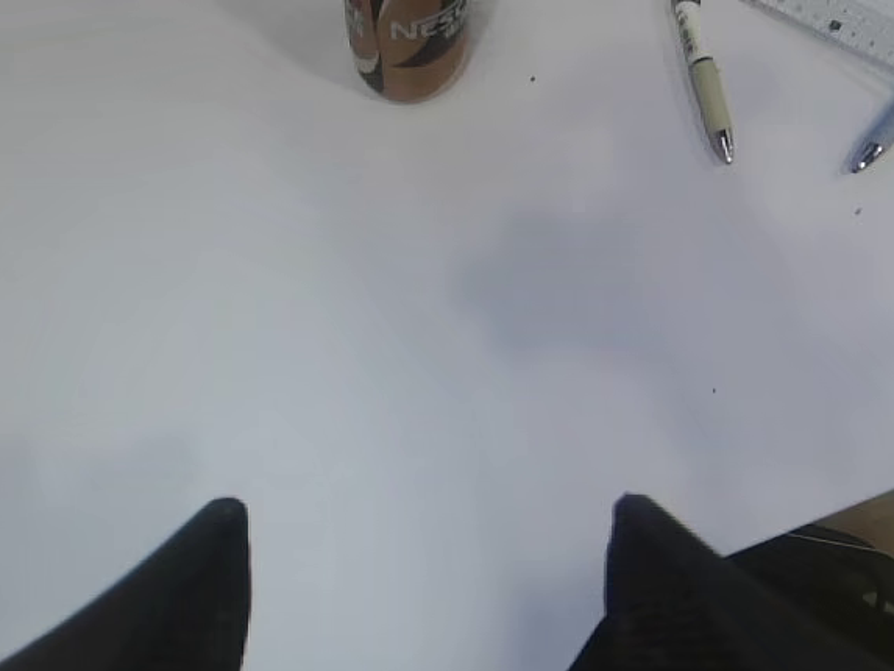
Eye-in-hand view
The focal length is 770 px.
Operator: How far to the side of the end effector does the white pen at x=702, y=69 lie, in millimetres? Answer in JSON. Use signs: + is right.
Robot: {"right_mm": 140}
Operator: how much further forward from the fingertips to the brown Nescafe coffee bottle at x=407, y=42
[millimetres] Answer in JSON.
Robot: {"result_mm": 259}
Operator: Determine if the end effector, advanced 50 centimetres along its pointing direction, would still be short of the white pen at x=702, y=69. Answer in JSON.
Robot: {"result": false}
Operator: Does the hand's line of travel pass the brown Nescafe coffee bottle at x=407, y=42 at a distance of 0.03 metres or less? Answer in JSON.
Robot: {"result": false}
